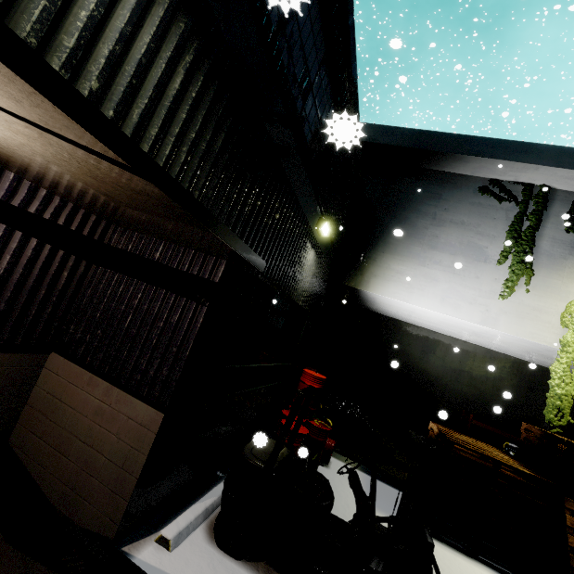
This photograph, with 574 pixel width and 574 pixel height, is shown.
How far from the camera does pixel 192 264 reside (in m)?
3.78

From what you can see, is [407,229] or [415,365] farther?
[415,365]

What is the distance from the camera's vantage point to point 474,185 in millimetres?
10056

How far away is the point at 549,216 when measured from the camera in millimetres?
9223

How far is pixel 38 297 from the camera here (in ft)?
12.2

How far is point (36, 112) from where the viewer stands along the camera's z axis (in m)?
1.34

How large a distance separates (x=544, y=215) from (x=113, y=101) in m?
11.9

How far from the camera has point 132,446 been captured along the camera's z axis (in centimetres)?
343

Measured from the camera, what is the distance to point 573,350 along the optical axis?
27.0 feet

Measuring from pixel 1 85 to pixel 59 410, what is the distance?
12.9 ft

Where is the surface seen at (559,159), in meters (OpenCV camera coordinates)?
(8.03, -3.74, 8.60)

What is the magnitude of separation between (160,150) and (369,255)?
9.07 m

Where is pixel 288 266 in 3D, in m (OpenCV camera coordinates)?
(0.04, -0.39, 5.68)

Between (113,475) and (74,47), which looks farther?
(113,475)

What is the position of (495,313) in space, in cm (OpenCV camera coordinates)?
(641, 82, 902)

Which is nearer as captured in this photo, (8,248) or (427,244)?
(8,248)

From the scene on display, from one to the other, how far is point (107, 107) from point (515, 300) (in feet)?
35.7

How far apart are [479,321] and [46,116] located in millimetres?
10630

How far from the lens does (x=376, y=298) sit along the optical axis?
10753mm

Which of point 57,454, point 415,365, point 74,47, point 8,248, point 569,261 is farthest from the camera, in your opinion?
point 415,365

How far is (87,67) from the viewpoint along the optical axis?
1702 mm

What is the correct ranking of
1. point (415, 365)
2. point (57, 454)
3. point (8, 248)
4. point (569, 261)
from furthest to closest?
point (415, 365) > point (569, 261) > point (57, 454) > point (8, 248)

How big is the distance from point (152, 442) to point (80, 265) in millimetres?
2524
